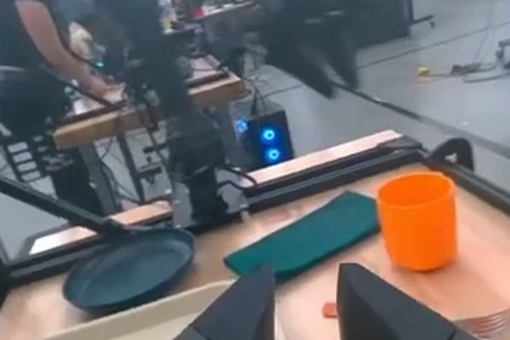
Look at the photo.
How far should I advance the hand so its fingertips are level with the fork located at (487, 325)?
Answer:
306 millimetres.
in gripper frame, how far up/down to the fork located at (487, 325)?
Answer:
Down: 218 millimetres.
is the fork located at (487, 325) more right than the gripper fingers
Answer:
Yes.
